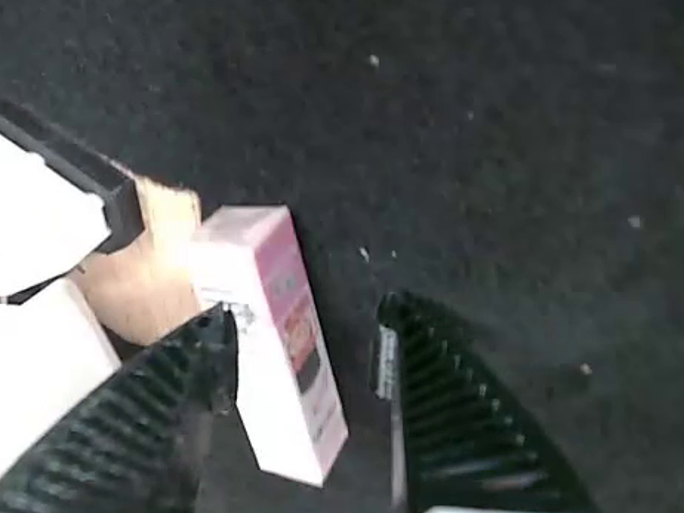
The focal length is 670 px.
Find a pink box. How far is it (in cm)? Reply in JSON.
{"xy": [246, 263], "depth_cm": 12.0}
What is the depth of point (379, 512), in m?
0.168
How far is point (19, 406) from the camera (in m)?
0.138
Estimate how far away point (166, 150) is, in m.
0.134
